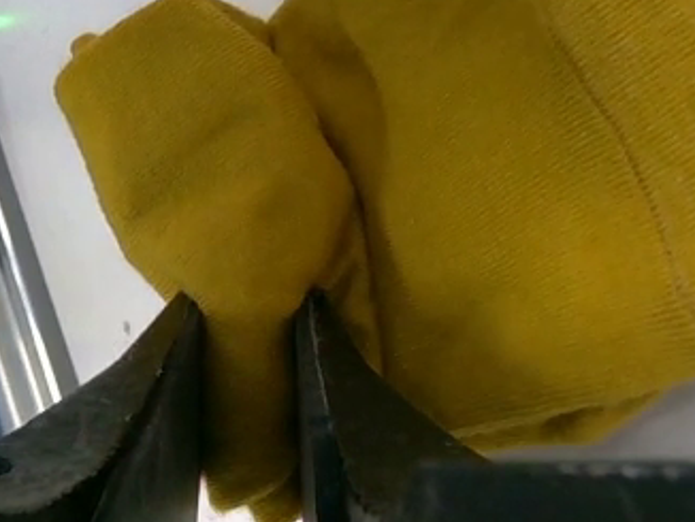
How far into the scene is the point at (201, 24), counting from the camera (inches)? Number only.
5.1

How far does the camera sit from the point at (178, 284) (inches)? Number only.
5.2

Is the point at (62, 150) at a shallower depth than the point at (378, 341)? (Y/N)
N

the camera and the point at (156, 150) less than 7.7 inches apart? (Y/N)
Y

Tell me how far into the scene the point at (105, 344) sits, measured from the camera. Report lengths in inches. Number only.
9.6

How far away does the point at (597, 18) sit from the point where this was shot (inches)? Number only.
3.9

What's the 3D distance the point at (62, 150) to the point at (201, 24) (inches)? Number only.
5.0

